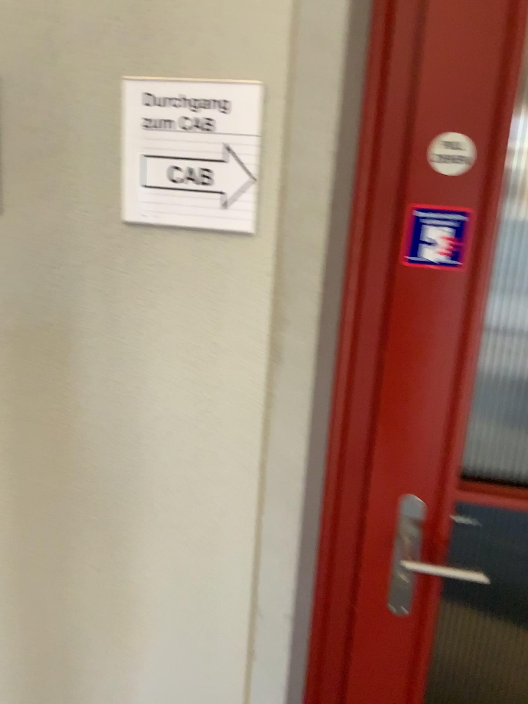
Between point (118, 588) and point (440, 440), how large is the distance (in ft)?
2.15

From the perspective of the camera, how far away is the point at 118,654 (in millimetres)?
1136

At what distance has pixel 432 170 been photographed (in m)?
0.87

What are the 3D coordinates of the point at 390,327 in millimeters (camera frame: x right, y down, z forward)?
(207, -28, 947)

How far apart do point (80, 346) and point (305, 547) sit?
0.52 m

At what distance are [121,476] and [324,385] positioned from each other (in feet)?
1.33

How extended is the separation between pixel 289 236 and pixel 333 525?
52 cm

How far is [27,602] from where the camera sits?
1.15 meters

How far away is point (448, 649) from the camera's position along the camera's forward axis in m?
0.98

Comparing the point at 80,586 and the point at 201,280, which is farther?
the point at 80,586

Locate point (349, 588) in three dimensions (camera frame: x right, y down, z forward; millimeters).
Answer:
(158, 446, 1066)

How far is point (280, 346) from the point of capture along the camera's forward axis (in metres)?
0.88

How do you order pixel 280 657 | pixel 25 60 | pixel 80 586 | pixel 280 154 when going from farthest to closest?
1. pixel 80 586
2. pixel 280 657
3. pixel 25 60
4. pixel 280 154

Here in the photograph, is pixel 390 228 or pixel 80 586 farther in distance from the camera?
pixel 80 586

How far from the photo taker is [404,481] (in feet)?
3.24

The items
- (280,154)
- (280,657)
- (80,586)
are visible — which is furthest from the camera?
(80,586)

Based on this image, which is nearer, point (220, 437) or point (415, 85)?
point (415, 85)

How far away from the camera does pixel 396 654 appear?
105cm

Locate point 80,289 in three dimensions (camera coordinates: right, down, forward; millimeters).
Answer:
(-305, -93, 973)

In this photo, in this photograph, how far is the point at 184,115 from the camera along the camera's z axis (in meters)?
0.87

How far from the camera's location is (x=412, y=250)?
90 cm

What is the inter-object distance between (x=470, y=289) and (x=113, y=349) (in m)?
0.58

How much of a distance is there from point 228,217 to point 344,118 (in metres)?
0.22
